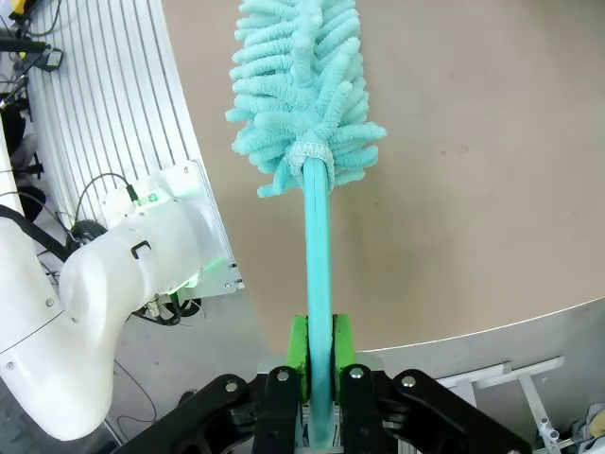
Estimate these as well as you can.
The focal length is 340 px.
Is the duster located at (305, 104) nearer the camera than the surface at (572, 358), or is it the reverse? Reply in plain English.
In this photo, of the duster located at (305, 104) and the surface at (572, 358), the one closer to the camera is the duster located at (305, 104).
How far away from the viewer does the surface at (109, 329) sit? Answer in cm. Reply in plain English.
In this image, the depth of the surface at (109, 329) is roughly 32 cm.
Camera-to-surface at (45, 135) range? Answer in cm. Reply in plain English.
The distance between the lens and the surface at (45, 135) is 63 cm.
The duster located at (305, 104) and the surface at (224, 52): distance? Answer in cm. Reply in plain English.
Going straight from the duster located at (305, 104) to the surface at (224, 52) covers 27 cm.
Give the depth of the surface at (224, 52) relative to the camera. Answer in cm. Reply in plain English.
Looking through the camera, the surface at (224, 52) is about 35 cm away.
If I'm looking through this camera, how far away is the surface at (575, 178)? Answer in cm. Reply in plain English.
Looking through the camera, the surface at (575, 178) is about 27 cm away.
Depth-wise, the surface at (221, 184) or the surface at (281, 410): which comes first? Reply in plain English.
Of the surface at (221, 184) and the surface at (281, 410), the one in front from the camera's view is the surface at (281, 410).
